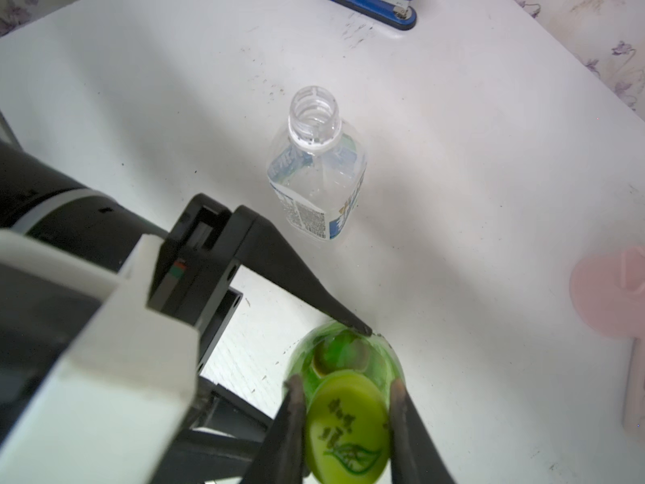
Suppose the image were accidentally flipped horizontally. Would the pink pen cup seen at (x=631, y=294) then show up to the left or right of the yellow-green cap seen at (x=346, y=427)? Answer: left
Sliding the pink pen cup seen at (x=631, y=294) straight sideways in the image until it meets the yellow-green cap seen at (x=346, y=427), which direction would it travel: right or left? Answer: left
